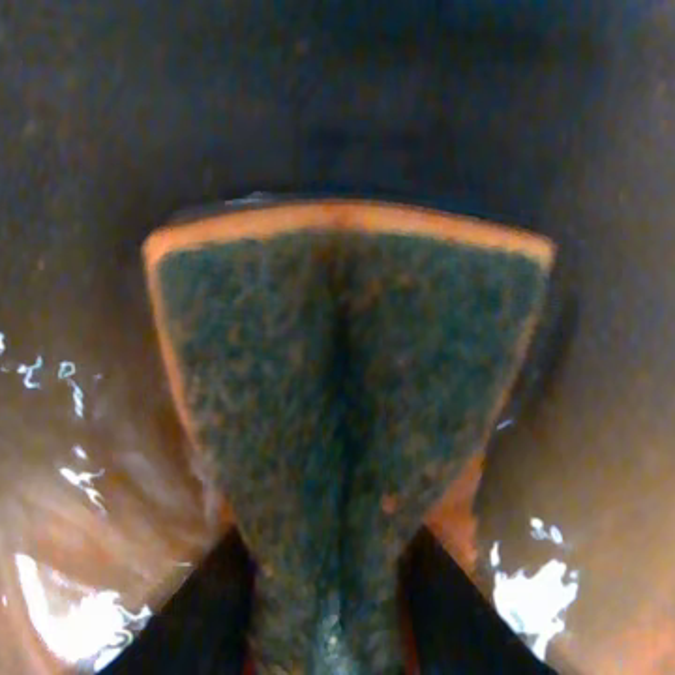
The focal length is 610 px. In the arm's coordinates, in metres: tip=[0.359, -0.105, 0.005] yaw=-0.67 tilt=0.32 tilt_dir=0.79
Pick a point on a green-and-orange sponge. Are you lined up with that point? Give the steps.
Green-and-orange sponge: at (351, 377)
Where the gripper would land: (321, 554)
Error right in the picture: about 0.003 m
Error up in the picture: about 0.030 m
Picture right, in the arm's axes = (cos(yaw), sin(yaw)) = (cos(-0.67), sin(-0.67)) = (0.784, -0.621)
Picture up, in the arm's axes = (-sin(yaw), cos(yaw)) = (0.621, 0.784)
Move = error right * picture right + error up * picture up = 0.003 * (0.784, -0.621) + 0.030 * (0.621, 0.784) = (0.021, 0.022) m
Goal = tip + move = (0.359, -0.105) + (0.021, 0.022) = (0.380, -0.083) m
Distance to move = sqrt(0.021^2 + 0.022^2) = 0.030 m
Lined up (within 0.02 m)? 0.030 >= 0.02, so no
